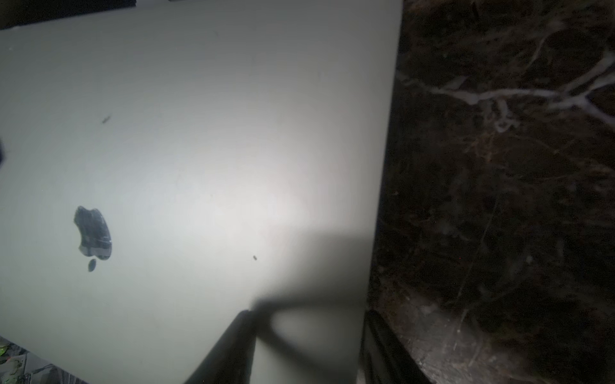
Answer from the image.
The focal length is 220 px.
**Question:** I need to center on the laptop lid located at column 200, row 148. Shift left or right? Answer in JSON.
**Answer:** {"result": "left"}

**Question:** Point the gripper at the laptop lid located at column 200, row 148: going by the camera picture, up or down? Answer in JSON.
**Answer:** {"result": "up"}

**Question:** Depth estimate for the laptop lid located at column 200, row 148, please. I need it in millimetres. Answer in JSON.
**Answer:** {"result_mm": 84}

